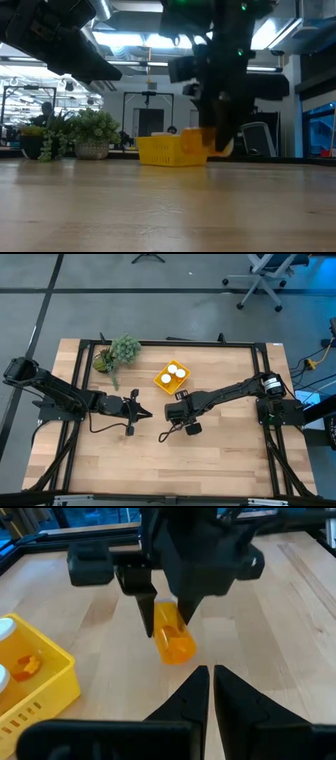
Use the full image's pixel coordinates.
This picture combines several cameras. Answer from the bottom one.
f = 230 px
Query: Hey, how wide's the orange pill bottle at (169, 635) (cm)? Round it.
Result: 4cm
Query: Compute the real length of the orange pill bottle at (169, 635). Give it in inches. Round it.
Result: 3in
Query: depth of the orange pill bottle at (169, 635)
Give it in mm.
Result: 247mm
